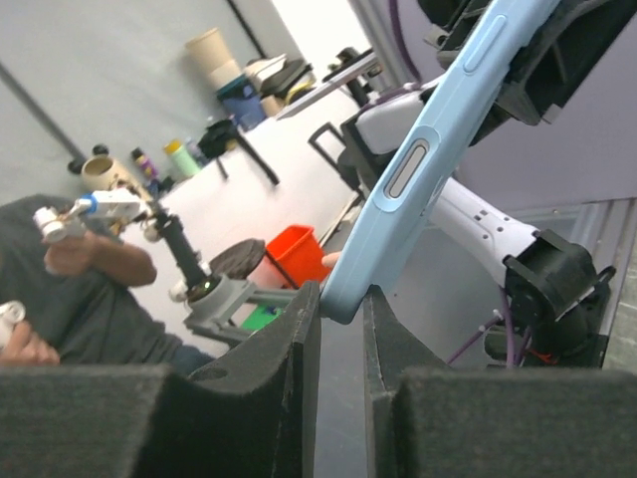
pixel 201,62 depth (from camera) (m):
2.78
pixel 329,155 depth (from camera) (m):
2.04
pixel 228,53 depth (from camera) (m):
2.83
